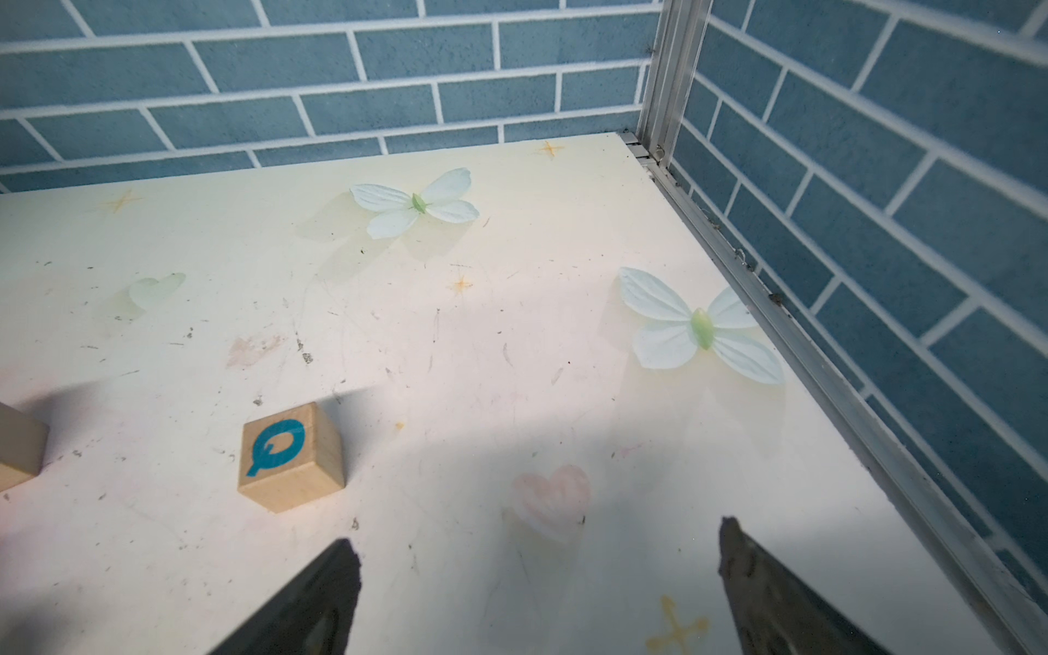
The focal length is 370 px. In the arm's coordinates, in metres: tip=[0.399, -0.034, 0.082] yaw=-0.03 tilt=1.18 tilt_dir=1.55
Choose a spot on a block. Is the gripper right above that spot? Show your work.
Block: pixel (292, 469)
Where the gripper would land: (532, 597)
Error right in the picture ≈ -0.098 m
Error up in the picture ≈ 0.035 m
Picture right, in the arm's axes = (cos(yaw), sin(yaw)) = (cos(-0.03), sin(-0.03)) = (1.000, -0.030)
Picture up, in the arm's axes = (-sin(yaw), cos(yaw)) = (0.030, 1.000)
Move = error right · picture right + error up · picture up = -0.098 · (1.000, -0.030) + 0.035 · (0.030, 1.000) = (-0.097, 0.038) m
New position = tip + move = (0.399, -0.034) + (-0.097, 0.038) = (0.302, 0.004) m
Distance to move = √((-0.097)² + 0.038²) = 0.104 m
Lined up (within 0.02 m)? 0.104 ≥ 0.02, so no
